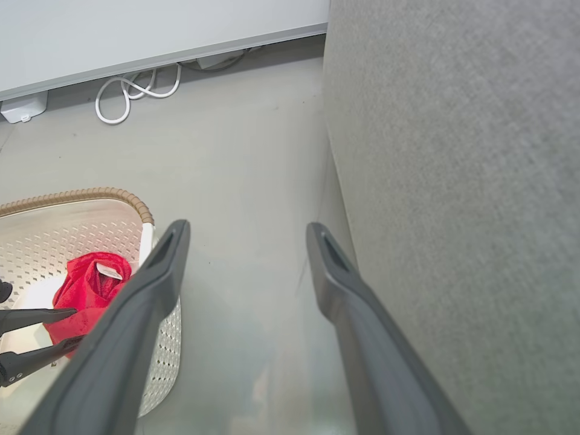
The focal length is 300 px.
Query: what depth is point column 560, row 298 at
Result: 89 millimetres
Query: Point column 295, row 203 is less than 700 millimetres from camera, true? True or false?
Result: True
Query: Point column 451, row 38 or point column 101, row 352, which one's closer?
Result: Point column 101, row 352
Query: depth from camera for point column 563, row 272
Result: 89 millimetres
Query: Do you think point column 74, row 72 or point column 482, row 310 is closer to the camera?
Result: Point column 482, row 310
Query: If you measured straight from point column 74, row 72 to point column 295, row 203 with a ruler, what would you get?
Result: 516 millimetres
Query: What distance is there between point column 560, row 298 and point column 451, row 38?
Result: 110 millimetres
